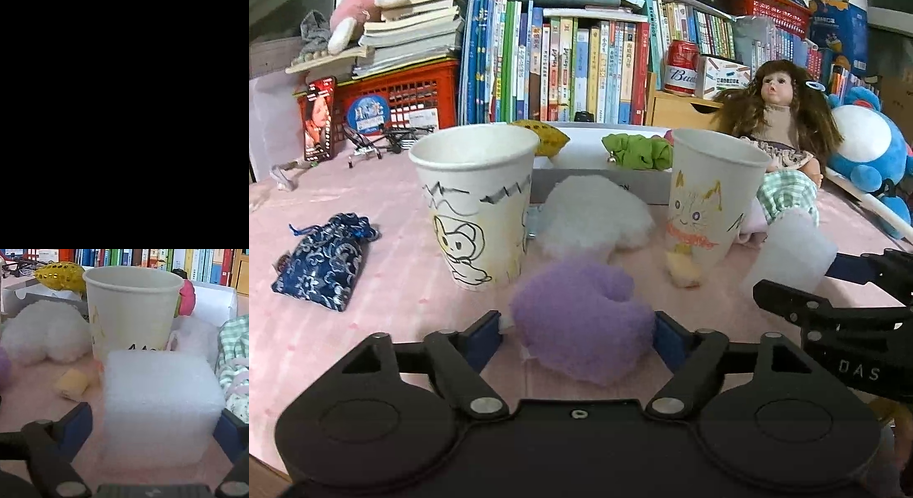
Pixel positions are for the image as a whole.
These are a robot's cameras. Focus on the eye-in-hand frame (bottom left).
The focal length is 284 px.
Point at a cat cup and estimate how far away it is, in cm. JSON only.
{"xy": [133, 309], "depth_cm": 18.4}
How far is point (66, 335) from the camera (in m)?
0.245
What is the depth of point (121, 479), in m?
0.135
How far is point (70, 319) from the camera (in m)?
0.247
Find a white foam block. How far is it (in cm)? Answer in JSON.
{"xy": [161, 398], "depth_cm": 12.1}
